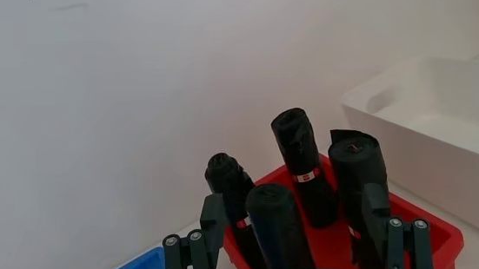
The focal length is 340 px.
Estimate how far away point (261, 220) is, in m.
0.270
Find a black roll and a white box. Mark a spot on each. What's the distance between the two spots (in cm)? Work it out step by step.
Black roll: pixel (291, 127), depth ≈ 38.8 cm
White box: pixel (463, 129), depth ≈ 54.7 cm
Difference in the image plane ≈ 28.4 cm
Depth difference = 54.7 - 38.8 = 15.9 cm
Total distance = sqrt(difference in the image plane^2 + depth difference^2) = sqrt(28.4^2 + 15.9^2) = 32.5 cm
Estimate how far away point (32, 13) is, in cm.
39.1
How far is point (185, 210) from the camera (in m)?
0.526
